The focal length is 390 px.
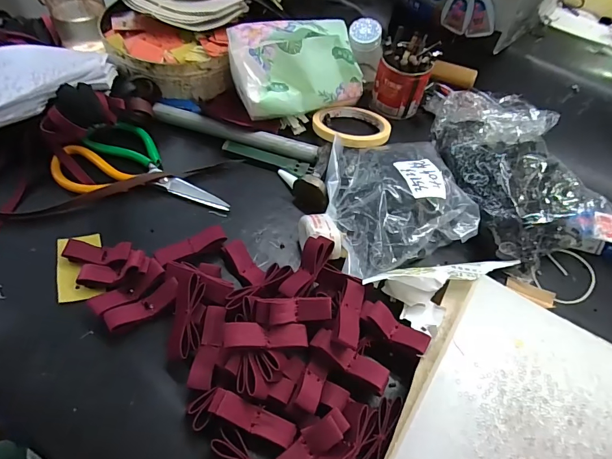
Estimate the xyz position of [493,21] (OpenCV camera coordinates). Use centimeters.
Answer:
(22.0, -24.4, 45.6)

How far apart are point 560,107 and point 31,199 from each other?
614mm

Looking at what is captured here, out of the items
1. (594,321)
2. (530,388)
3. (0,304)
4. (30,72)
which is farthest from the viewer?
(30,72)

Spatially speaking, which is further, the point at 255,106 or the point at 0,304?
the point at 255,106

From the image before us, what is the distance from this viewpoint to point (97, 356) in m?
0.313

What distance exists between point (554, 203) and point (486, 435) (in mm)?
225

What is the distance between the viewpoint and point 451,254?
40.3cm

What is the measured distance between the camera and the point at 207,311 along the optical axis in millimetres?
321

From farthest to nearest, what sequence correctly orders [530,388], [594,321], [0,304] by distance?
[594,321]
[0,304]
[530,388]

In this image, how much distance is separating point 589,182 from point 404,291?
1.017 ft

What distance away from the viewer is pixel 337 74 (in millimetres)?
459

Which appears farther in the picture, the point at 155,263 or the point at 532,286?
the point at 532,286

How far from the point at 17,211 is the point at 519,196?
0.485 metres

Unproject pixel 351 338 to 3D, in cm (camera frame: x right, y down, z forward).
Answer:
(3.4, 8.3, 29.4)

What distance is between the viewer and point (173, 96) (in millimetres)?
479

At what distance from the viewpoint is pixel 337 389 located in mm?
296

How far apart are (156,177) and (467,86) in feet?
1.337

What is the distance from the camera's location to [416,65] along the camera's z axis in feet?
1.456

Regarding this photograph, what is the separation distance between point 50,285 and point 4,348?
58 millimetres

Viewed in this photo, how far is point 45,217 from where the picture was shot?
0.384 m

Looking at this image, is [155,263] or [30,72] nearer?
[155,263]

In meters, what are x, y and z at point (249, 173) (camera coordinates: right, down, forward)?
(-0.064, -0.063, 0.437)

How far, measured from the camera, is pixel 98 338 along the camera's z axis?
12.63 inches
